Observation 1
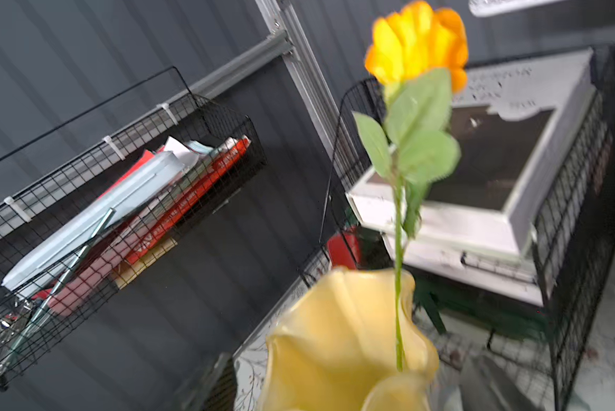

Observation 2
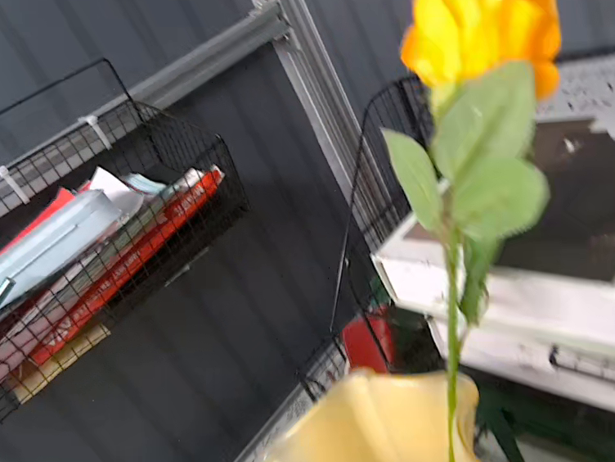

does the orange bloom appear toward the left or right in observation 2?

Right

